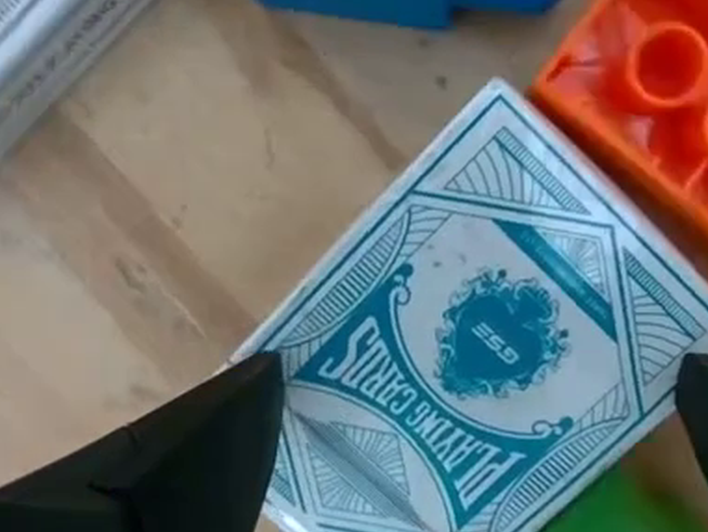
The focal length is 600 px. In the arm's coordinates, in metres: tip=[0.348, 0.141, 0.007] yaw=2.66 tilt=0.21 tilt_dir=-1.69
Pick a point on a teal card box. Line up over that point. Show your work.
Teal card box: at (495, 356)
Spot straight below the gripper: (490, 377)
Offset right in the picture ≈ 0.000 m
Offset up in the picture ≈ 0.006 m
Picture right, in the arm's axes = (cos(yaw), sin(yaw)) = (cos(2.66), sin(2.66)) = (-0.886, 0.463)
Picture up, in the arm's axes = (-sin(yaw), cos(yaw)) = (-0.463, -0.886)
Move = offset right · picture right + offset up · picture up = 0.000 · (-0.886, 0.463) + 0.006 · (-0.463, -0.886) = (-0.003, -0.005) m
Target = tip + move = (0.348, 0.141) + (-0.003, -0.005) = (0.345, 0.136) m
Distance to move = √((-0.003)² + (-0.005)²) = 0.006 m
Already lined up (within 0.02 m)? 0.006 < 0.02, so yes
